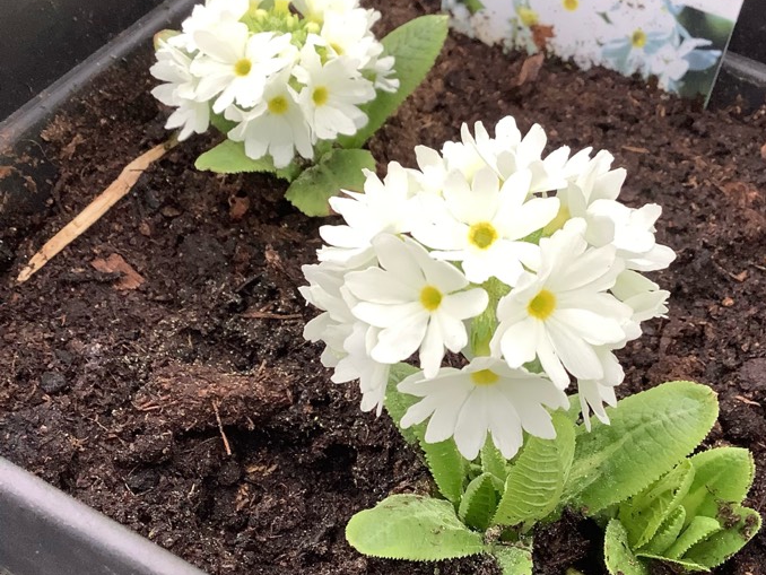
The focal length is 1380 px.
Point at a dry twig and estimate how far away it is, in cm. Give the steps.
Pixel: (96, 208)
Edge pixels: (18, 280), (174, 136)
Span in pixels = √((174 − 18)² + (280 − 136)²) = 212 px
Physical span ≈ 4.8 cm
Distance from the camera = focal length × physical span ÷ span in pixels = 1380 × 4.8 ÷ 212 = 31.2 cm
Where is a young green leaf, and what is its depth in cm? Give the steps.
Pixel: (638, 443)
Edge pixels: (565, 498), (710, 389)
Span in pixels = √((710 − 565)² + (498 − 389)²) = 181 px
Physical span ≈ 3.2 cm
Distance from the camera = focal length × physical span ÷ span in pixels = 1380 × 3.2 ÷ 181 = 24.4 cm
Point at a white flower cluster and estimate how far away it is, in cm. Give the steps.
Pixel: (487, 286)
Edge pixels: (307, 327), (670, 249)
Span in pixels = √((670 − 307)² + (327 − 249)²) = 371 px
Physical span ≈ 5.7 cm
Distance from the camera = focal length × physical span ÷ span in pixels = 1380 × 5.7 ÷ 371 = 21.2 cm
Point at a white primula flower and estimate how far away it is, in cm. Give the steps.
Pixel: (273, 58)
Edge pixels: (158, 58), (393, 58)
Span in pixels = 393 − 158 = 235 px
Physical span ≈ 4.9 cm
Distance from the camera = focal length × physical span ÷ span in pixels = 1380 × 4.9 ÷ 235 = 28.8 cm
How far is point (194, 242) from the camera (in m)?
0.31
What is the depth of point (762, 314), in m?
0.30
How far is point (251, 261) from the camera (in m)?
0.31
